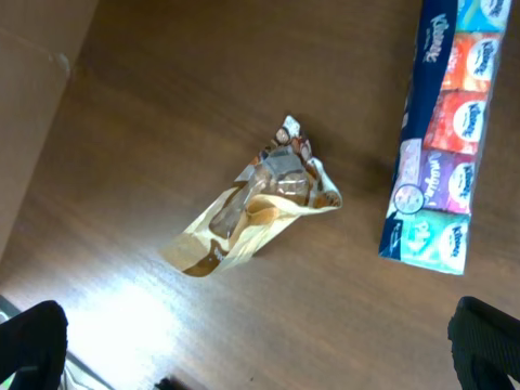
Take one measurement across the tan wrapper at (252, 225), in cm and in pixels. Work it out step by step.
Physical size ≈ 17.3 cm
Endpoints: (206, 275), (316, 159)
Size in pixels = √((316 - 206)² + (275 - 159)²) = 160 px
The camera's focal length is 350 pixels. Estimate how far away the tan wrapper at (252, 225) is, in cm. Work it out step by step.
Depth = focal length · physical size / size in pixels = 350 · 17.3 / 160 = 37.8 cm
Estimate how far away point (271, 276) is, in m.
0.417
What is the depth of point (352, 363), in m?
0.381
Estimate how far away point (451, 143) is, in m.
0.310
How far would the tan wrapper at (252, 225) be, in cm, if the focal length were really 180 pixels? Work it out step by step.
Depth = focal length · physical size / size in pixels = 180 · 17.3 / 160 = 19.5 cm
